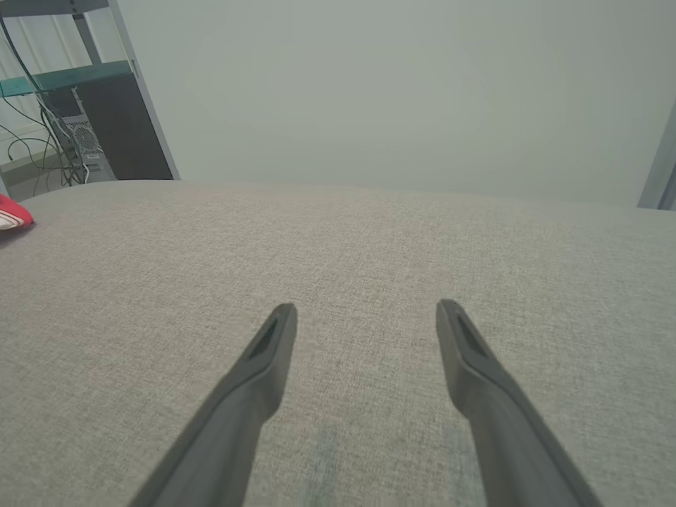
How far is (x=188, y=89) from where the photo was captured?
747 millimetres

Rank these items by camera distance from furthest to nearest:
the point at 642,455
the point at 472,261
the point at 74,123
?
the point at 74,123 > the point at 472,261 > the point at 642,455

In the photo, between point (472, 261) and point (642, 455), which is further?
point (472, 261)

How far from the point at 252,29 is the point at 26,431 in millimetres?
672

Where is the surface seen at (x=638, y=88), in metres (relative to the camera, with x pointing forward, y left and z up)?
(0.464, -0.421, 0.233)

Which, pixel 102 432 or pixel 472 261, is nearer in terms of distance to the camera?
pixel 102 432

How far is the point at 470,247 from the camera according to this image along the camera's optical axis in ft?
0.769

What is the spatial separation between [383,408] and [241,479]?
0.081m

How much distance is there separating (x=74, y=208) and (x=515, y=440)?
0.484 meters

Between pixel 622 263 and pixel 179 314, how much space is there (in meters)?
0.270

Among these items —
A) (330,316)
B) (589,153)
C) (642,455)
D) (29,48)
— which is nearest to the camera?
(642,455)

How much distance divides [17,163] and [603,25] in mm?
2195

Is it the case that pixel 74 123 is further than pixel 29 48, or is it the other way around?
pixel 29 48

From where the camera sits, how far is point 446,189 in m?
0.643

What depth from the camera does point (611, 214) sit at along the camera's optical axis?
27.0 cm

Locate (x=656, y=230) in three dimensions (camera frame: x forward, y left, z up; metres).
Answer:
(0.237, -0.235, 0.018)

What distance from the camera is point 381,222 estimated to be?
0.285 meters

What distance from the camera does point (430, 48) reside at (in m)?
0.545

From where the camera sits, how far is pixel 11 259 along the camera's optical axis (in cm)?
30.2

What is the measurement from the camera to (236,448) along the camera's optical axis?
6.4cm

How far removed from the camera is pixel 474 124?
572 mm

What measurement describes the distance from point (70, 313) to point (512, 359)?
0.254 metres

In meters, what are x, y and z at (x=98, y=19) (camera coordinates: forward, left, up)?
(1.430, 0.923, 0.905)
